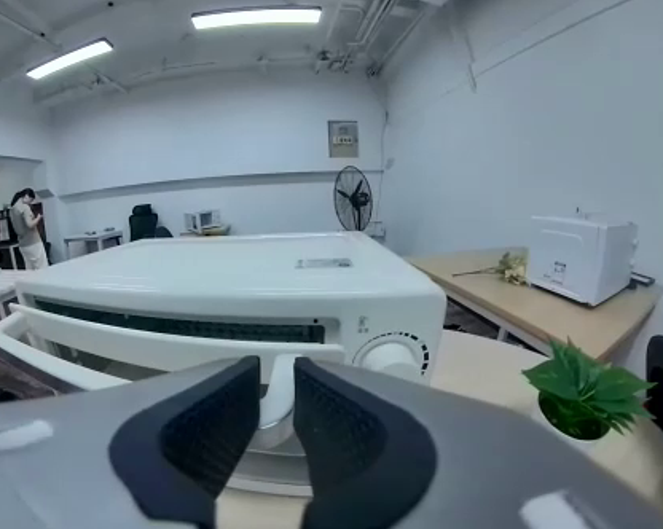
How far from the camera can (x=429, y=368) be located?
0.590ft

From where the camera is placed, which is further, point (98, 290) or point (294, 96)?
point (294, 96)

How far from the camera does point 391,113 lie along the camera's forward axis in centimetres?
334.9

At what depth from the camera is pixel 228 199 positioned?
3.394 meters

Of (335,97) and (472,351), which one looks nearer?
(472,351)

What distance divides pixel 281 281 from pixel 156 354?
0.112 metres

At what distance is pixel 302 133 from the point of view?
3331 millimetres

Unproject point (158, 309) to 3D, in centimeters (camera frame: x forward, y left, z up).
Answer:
(12.5, 10.6, -3.2)

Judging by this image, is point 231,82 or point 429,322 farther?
point 231,82

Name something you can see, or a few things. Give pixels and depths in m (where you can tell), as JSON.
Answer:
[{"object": "white door handle", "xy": [70, 351]}, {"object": "round knob", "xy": [392, 354], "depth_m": 0.164}]

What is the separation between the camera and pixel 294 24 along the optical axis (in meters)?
2.154

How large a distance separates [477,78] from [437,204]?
1.417 metres

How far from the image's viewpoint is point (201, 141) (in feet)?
9.665

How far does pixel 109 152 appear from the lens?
2.512 m

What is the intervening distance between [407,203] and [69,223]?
5.784m

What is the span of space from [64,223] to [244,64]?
4245 millimetres

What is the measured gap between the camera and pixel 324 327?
0.170 m

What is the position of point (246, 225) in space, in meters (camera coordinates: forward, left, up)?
(3.602, 1.347, 0.616)
